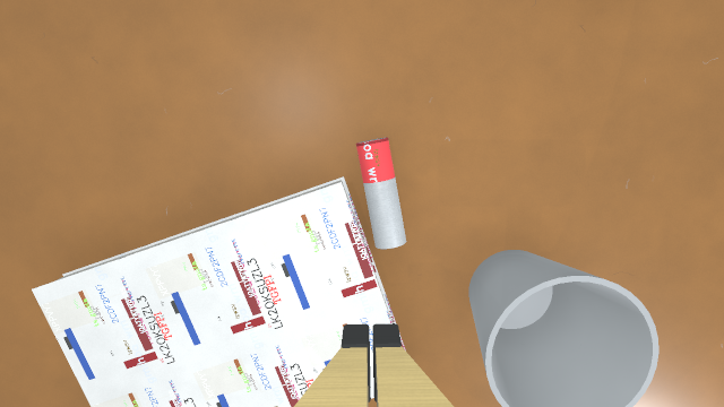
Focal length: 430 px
Prompt: Which is the closer of the two, the cup at pixel x=560, y=335 or the spot at x=517, y=302? Format: JSON
Response: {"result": "spot at x=517, y=302"}

Prompt: Camera distance of the book at pixel x=222, y=308 (millimeters)? Format: JSON
Response: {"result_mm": 273}

Prompt: Where along the depth axis is the battery at pixel x=381, y=192, counting from the camera (millimeters)? Format: JSON
Response: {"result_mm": 267}

Prompt: Of the two, the spot at x=132, y=345 and the spot at x=612, y=346, which one is farther back? Format: JSON
Response: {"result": "spot at x=132, y=345"}

Prompt: I want to know how far the spot at x=723, y=54 is from the camera. Answer in millimeters. Format: JSON
Response: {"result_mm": 271}

